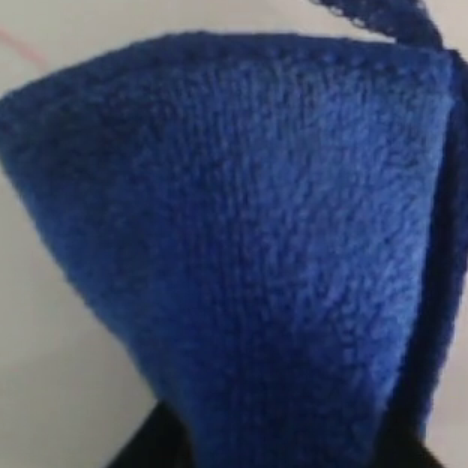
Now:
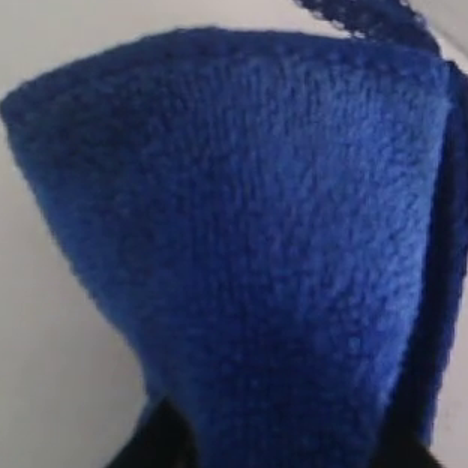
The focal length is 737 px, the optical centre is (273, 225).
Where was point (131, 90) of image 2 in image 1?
moved
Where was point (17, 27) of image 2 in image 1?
out of view
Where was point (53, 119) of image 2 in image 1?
moved
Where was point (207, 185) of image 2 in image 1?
moved
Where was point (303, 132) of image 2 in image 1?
moved
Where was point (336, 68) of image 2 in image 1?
moved
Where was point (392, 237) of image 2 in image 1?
moved
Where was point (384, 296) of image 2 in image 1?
moved
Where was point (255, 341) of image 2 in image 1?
moved
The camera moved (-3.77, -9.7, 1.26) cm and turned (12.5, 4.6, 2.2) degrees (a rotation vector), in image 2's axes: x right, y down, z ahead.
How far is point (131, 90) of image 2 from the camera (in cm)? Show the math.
Same point in image 1: it moved, so can't triangulate
Depth by eye ≈ 8.3 cm
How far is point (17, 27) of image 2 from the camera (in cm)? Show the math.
Same point in image 1: out of view, so can't triangulate
Depth by eye ≈ 15.0 cm
